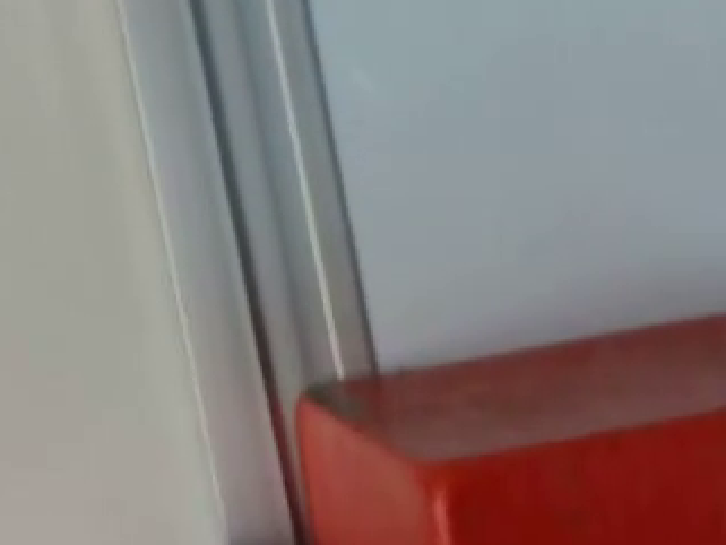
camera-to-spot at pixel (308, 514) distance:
13.8 centimetres
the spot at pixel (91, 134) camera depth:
13.7 centimetres
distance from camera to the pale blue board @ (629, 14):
14.5 centimetres
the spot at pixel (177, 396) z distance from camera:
13.9 centimetres
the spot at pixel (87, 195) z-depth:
13.7 centimetres
